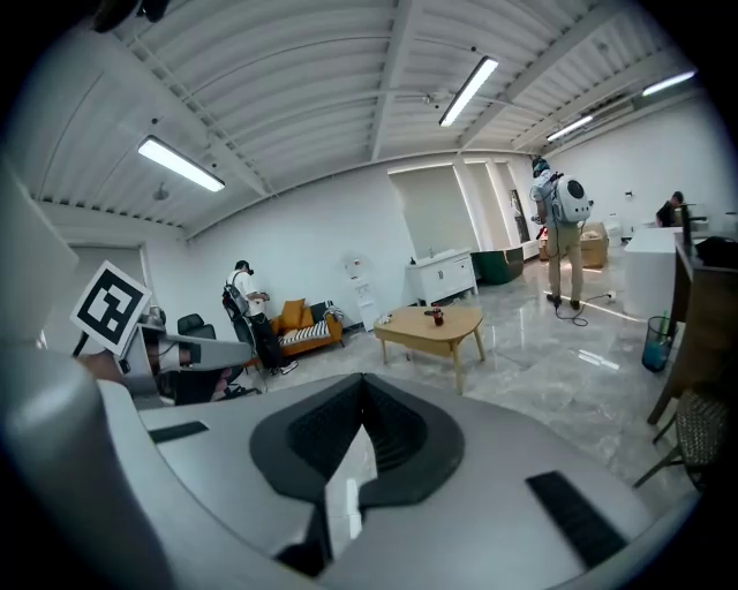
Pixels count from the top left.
Operator: Where along the depth axis is the spot at pixel [285, 232], counting from the camera? (Unit: m) Just the number.
Robot: 2.8
Operator: checking depth order, the spot at pixel [522, 285] or the spot at pixel [423, 227] nearer the camera?
Robot: spot at pixel [522, 285]
Operator: What's the camera's distance to the spot at pixel [314, 356]? (Unit: m) Just the number.
Robot: 2.4
